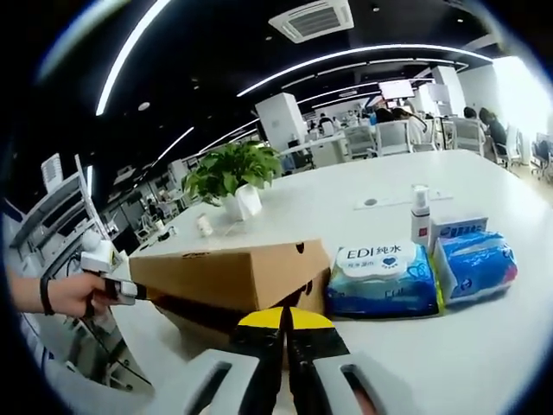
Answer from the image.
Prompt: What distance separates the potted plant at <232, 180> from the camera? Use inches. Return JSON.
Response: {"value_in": 21.4}

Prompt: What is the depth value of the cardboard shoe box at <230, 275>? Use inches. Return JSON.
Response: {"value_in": 4.2}

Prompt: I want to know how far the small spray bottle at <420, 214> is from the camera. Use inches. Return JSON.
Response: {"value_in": 8.4}

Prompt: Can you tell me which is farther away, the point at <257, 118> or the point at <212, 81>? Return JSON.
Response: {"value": "point at <257, 118>"}

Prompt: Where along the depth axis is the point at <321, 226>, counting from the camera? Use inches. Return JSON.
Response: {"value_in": 18.0}

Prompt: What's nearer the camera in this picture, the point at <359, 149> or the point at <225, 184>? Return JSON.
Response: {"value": "point at <225, 184>"}

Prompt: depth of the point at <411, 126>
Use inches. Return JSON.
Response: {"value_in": 64.3}

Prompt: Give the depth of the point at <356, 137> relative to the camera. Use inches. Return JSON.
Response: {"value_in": 104.5}

